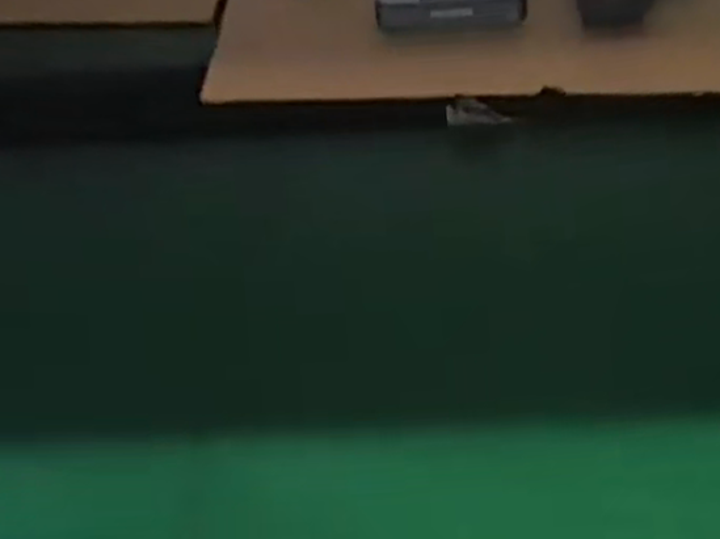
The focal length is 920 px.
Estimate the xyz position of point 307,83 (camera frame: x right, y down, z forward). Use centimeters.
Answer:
(-2.3, -8.8, 46.3)

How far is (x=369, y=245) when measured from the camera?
57.8cm

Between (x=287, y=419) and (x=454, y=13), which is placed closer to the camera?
(x=454, y=13)

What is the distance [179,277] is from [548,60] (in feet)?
0.759

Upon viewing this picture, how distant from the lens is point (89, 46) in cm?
52.9

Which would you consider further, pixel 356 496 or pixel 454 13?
pixel 454 13

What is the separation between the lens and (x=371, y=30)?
48.3 cm

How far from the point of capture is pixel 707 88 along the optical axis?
0.423 m

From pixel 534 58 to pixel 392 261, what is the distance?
0.173 meters

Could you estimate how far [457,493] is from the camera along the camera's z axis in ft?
1.224

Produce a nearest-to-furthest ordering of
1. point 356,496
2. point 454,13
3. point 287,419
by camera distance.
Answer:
point 356,496, point 454,13, point 287,419

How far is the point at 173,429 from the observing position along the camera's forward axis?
0.514 metres

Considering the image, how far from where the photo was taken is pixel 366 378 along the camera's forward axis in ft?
1.888

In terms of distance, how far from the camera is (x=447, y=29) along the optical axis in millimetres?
473

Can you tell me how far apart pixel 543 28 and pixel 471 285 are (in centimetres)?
18.6

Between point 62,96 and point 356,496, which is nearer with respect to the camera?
point 356,496

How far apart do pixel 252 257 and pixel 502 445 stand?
0.221m

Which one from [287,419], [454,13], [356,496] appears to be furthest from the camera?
[287,419]

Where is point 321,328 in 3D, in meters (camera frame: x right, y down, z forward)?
(-0.022, 0.037, 0.566)

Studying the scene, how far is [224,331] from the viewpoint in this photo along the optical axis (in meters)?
0.540

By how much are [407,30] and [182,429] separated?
0.243 metres

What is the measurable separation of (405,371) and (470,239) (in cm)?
9.6

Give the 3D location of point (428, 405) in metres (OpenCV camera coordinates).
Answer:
(0.044, 0.088, 0.587)
